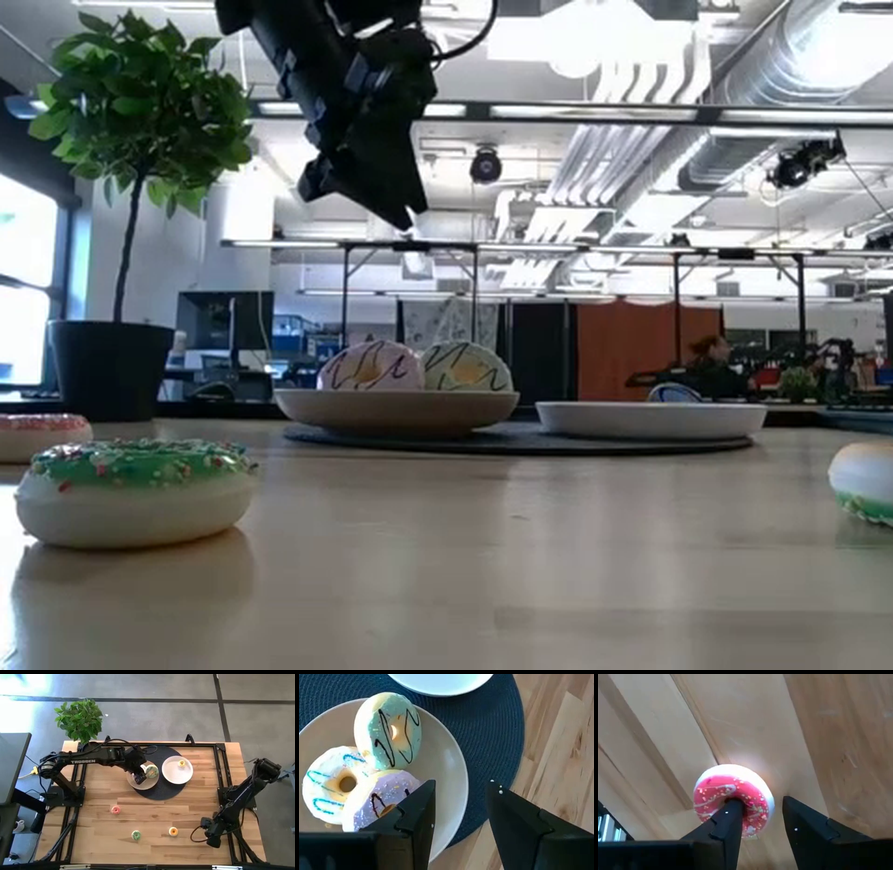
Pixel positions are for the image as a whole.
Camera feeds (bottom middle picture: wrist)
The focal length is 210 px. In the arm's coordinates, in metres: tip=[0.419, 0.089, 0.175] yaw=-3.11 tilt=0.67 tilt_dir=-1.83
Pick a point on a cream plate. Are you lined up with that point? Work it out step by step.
Cream plate: at (451, 766)
Spot straight below the gripper: (426, 807)
Error right in the image ≈ 0.028 m
Error up in the image ≈ 0.048 m
Image right, in the arm's axes = (cos(yaw), sin(yaw)) = (cos(-3.11), sin(-3.11)) = (-1.000, -0.032)
Image up, in the arm's axes = (-sin(yaw), cos(yaw)) = (0.032, -1.000)
Move = error right × image right + error up × image up = 0.028 × (-1.000, -0.032) + 0.048 × (0.032, -1.000) = (-0.026, -0.049) m
New position = tip + move = (0.419, 0.089) + (-0.026, -0.049) = (0.393, 0.040) m
Distance to move = √((-0.026)² + (-0.049)²) = 0.055 m
Lined up (within 0.02 m)? 0.055 ≥ 0.02, so no
